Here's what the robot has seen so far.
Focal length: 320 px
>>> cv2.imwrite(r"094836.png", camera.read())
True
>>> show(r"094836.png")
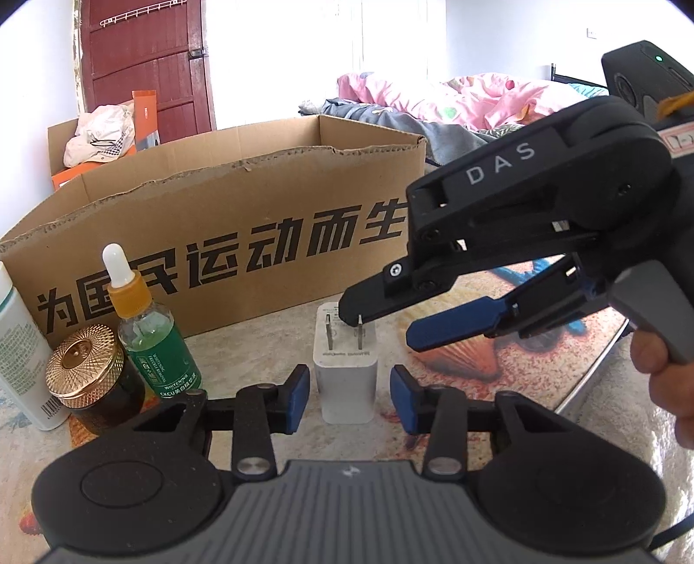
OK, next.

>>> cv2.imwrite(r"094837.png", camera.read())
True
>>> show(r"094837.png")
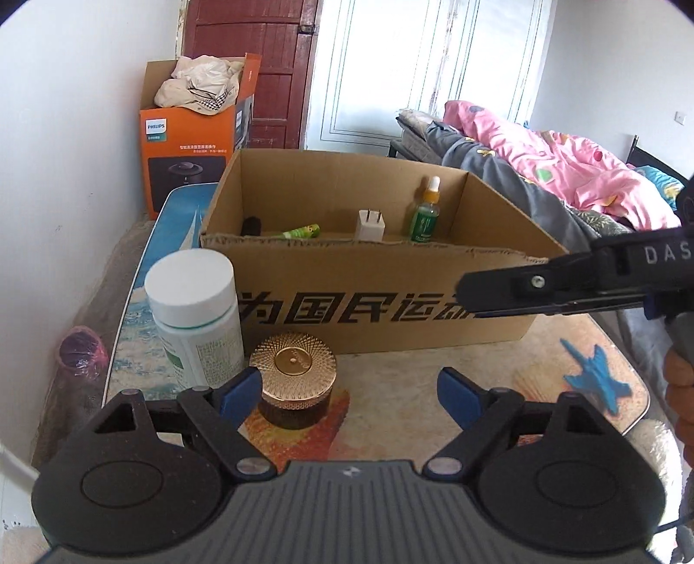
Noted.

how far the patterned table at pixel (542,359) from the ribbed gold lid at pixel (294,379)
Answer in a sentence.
The estimated distance from the ribbed gold lid at pixel (294,379) to the patterned table at pixel (542,359) is 26.6 cm.
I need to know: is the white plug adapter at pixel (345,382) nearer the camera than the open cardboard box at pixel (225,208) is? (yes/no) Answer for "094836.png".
yes
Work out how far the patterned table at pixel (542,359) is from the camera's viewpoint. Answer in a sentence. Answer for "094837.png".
The camera is separated from the patterned table at pixel (542,359) by 30.2 cm.
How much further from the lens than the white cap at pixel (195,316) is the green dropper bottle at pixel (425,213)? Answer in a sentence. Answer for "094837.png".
The additional distance from the camera to the green dropper bottle at pixel (425,213), beyond the white cap at pixel (195,316), is 26.0 cm.
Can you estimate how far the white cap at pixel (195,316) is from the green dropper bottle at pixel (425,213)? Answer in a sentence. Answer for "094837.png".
Measured point to point, the green dropper bottle at pixel (425,213) and the white cap at pixel (195,316) are 33.7 cm apart.
